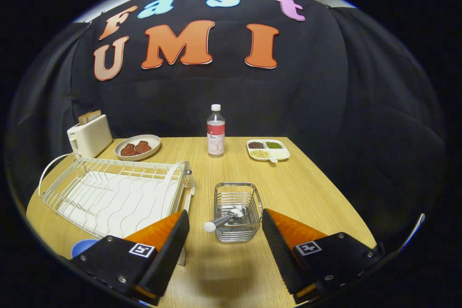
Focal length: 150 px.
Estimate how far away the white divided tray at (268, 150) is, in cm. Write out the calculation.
Real size ≈ 15.3 cm
Edges: (247, 149), (289, 151)
Apparent size = √((289 - 247)² + (151 - 149)²) = 42 px
Distance from the camera = focal length × real size / apparent size = 150 × 15.3 / 42 = 54.6 cm
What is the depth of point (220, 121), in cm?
45.5
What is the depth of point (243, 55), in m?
0.547
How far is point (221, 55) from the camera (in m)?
0.548
